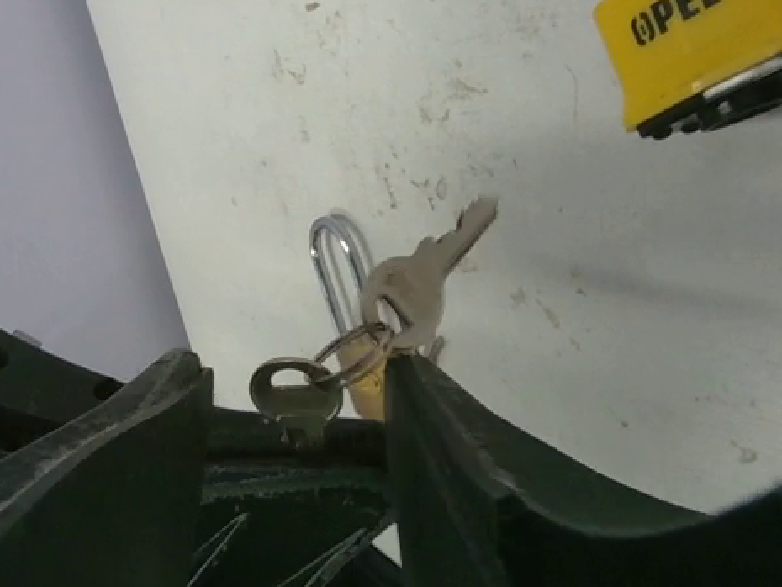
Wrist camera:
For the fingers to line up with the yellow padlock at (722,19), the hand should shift 4 in to the right.
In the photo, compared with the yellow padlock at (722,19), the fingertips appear lower.
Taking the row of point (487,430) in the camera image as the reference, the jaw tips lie above it.
